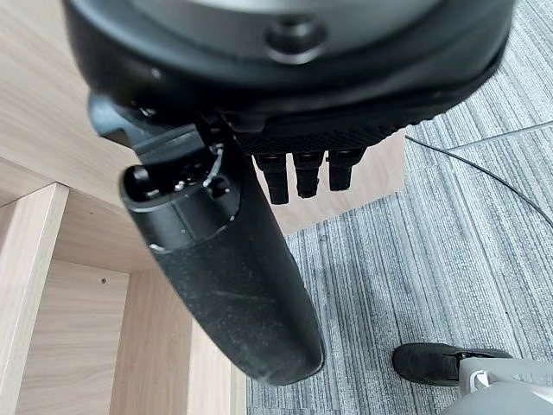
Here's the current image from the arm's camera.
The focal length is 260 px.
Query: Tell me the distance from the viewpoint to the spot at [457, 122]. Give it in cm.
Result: It's about 60.4 centimetres away.
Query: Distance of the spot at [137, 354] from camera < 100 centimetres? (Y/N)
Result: Y
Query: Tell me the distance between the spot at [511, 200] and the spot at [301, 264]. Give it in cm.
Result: Straight line: 44.0 centimetres.
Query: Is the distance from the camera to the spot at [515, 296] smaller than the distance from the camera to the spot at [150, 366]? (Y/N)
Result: Y
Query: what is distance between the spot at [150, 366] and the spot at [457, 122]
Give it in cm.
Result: Just about 88.2 centimetres.
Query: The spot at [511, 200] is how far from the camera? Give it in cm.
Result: Close to 51.0 centimetres.
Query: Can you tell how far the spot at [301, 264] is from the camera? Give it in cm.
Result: Somewhere near 63.8 centimetres.
